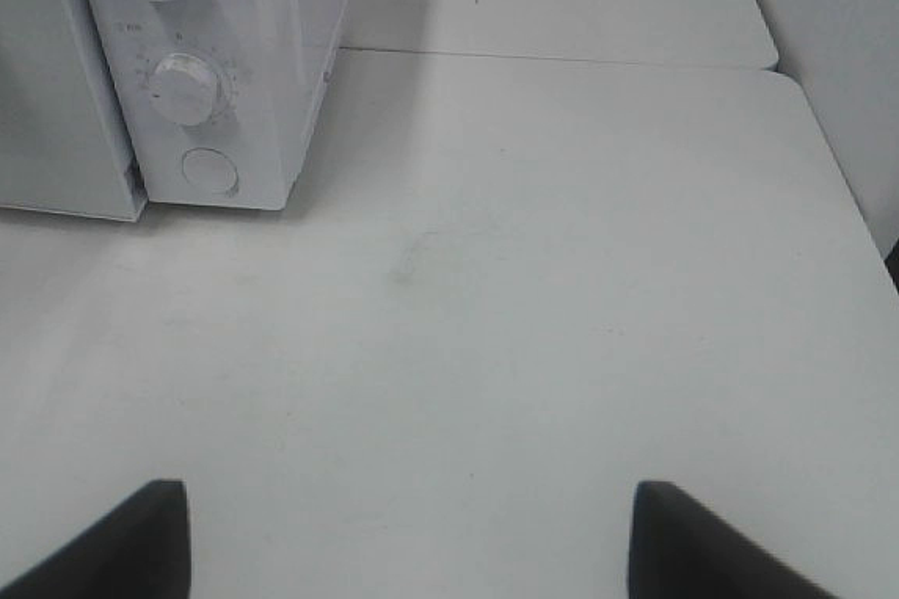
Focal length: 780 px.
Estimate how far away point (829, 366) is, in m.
0.455
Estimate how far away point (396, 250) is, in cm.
52.1
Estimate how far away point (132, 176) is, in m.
0.520
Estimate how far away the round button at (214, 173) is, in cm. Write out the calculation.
True size ≈ 3.6 cm
Edges: (183, 157), (236, 184)
Size in pixels = sqrt((236 - 183)^2 + (184 - 157)^2) = 59 px
Depth = focal length * true size / size in pixels = 780 * 3.6 / 59 = 47.6 cm
